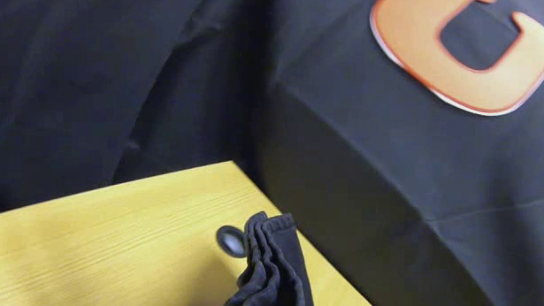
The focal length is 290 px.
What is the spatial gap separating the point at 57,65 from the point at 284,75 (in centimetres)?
46.5

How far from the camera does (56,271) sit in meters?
0.18

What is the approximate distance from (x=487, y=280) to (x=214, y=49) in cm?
67.5

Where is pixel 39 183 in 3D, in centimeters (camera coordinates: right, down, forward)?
(-57.3, 4.9, 52.3)

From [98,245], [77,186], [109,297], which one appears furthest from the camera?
[77,186]

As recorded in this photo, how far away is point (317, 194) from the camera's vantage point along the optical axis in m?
0.43

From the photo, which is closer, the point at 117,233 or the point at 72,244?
the point at 72,244

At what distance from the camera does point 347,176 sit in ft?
1.33

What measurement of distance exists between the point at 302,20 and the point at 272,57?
92 mm

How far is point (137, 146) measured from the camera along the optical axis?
2.024 ft

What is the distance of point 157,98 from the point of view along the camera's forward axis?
0.59m

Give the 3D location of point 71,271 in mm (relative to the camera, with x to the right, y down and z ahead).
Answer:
(-192, 115, 195)

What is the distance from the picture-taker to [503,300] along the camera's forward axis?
28.0 centimetres

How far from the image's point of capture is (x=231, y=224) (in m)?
0.40

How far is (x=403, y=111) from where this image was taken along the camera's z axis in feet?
1.19

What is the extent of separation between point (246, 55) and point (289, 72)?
105 millimetres

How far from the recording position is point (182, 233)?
32.6 cm

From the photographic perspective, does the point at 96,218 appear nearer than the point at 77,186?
Yes

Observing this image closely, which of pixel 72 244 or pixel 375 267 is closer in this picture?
pixel 72 244

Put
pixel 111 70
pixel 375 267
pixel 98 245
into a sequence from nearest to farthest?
pixel 98 245 → pixel 375 267 → pixel 111 70

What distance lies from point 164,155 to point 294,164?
1.063 ft

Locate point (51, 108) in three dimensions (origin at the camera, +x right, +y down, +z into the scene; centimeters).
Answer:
(-47.9, -14.2, 48.2)

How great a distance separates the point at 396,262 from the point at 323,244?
12.9cm
